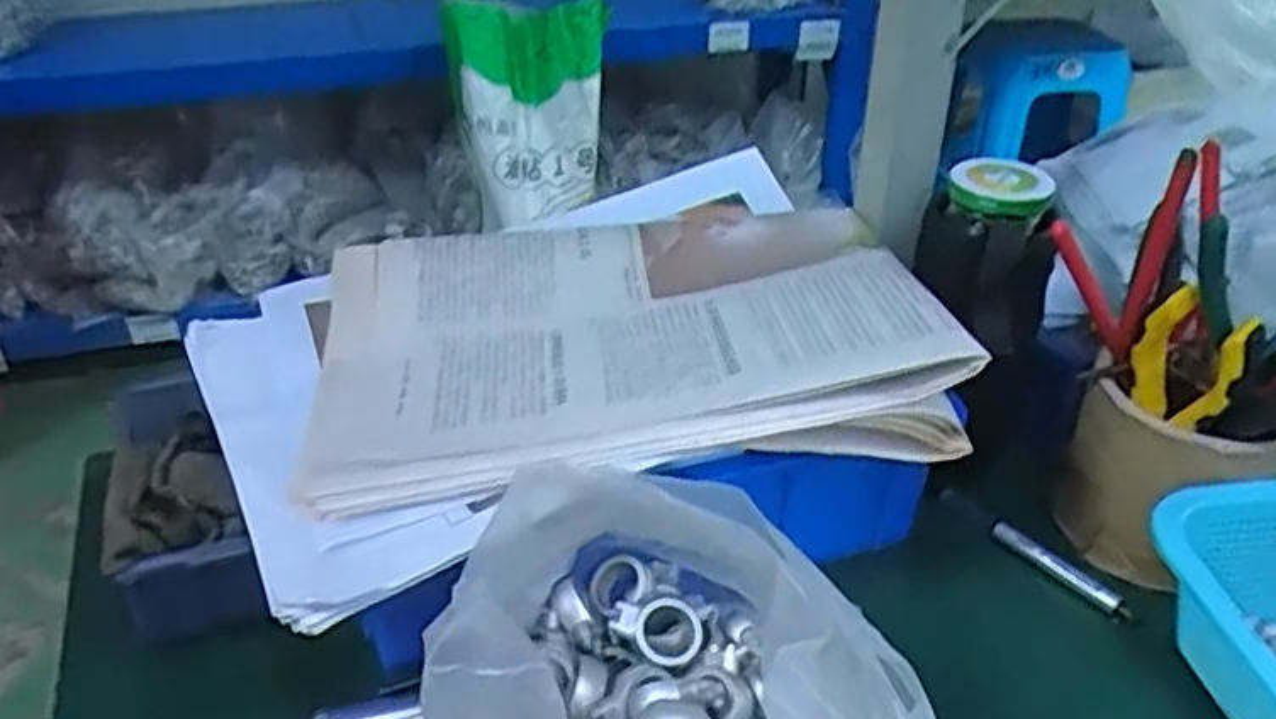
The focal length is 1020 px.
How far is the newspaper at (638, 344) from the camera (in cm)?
48.2
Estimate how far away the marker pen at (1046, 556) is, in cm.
51.3
